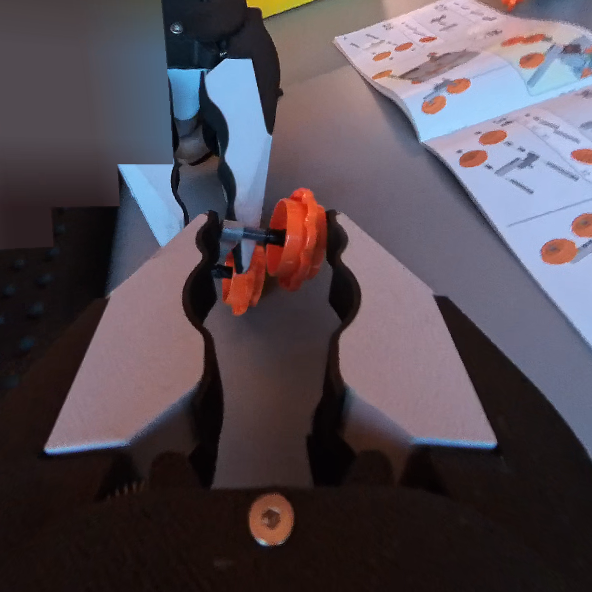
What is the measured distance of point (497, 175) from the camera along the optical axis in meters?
0.205

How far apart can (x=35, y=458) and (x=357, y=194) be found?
20.3 centimetres

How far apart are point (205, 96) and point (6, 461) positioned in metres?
0.156

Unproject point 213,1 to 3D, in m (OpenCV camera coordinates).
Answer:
(-0.040, -0.142, 0.168)

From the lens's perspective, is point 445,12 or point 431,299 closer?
point 431,299

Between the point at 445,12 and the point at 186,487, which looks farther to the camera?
the point at 445,12

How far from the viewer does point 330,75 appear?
30.9cm

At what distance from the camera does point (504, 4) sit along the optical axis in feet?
1.009

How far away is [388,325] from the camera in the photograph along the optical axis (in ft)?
0.288

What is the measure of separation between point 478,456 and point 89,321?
0.079m

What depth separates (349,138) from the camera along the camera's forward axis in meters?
0.259

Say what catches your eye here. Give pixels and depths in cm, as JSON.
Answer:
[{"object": "wheel assembly", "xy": [300, 240], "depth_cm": 13.4}]

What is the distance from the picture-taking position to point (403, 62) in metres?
0.285

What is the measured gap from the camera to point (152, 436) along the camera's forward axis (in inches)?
2.64

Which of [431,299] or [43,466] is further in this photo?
[431,299]

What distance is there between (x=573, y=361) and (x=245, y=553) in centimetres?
15.4

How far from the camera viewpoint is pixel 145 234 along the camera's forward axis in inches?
9.79

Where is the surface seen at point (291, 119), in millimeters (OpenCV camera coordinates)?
(-4, -138, 286)
